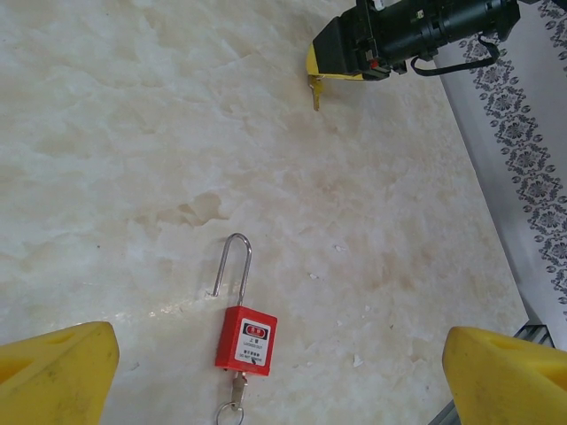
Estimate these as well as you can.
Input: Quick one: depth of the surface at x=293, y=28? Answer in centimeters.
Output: 44.6 centimetres.
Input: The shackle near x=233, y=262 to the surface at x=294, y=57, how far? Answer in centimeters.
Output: 27.7 centimetres.
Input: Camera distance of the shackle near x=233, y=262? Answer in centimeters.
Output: 29.8 centimetres.
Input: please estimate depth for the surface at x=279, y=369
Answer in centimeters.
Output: 29.5 centimetres.
